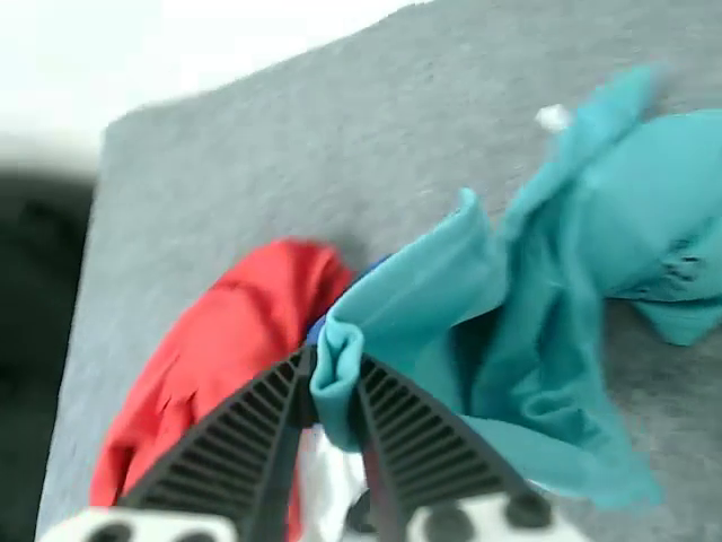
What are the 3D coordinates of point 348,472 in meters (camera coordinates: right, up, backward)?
(-0.006, -0.114, -0.289)

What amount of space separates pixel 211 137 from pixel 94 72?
6.23 inches

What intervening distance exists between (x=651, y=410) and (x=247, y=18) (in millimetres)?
471

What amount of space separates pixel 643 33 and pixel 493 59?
4.22 inches

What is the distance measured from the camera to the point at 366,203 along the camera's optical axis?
41.7 centimetres

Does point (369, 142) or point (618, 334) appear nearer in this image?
point (618, 334)

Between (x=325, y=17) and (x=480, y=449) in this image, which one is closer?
(x=480, y=449)

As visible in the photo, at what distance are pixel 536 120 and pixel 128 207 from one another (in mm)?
409

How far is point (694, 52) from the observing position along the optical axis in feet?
1.15

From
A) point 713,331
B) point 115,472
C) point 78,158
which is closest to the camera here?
point 713,331

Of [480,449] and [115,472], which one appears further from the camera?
[115,472]

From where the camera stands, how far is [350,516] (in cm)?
29.2

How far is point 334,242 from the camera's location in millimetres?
417

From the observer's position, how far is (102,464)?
32.7cm

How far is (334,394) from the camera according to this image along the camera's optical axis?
116 mm

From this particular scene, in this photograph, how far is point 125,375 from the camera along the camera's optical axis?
46.1 cm

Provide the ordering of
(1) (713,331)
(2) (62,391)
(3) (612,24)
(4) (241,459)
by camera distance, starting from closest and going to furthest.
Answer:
(4) (241,459), (1) (713,331), (3) (612,24), (2) (62,391)

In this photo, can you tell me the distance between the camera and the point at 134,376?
456 millimetres

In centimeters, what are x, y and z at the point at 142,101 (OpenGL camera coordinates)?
(-24.9, 19.6, -58.8)

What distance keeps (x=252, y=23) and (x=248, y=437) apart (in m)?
0.49

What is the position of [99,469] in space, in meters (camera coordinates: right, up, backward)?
(-0.166, -0.127, -0.328)

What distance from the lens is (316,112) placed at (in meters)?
0.47

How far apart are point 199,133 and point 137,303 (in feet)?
0.61
